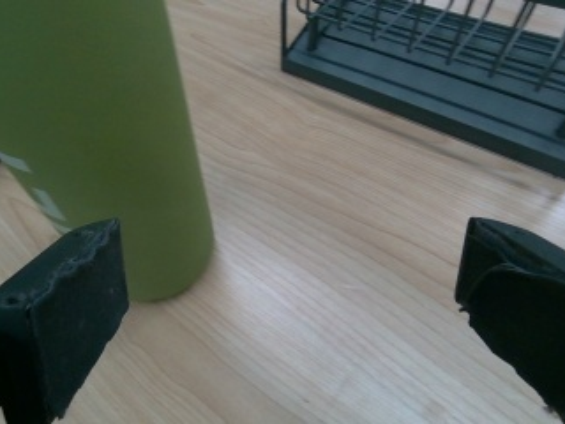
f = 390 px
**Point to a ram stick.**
not in frame

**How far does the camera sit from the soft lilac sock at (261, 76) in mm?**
soft lilac sock not visible

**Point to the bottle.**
(87, 133)

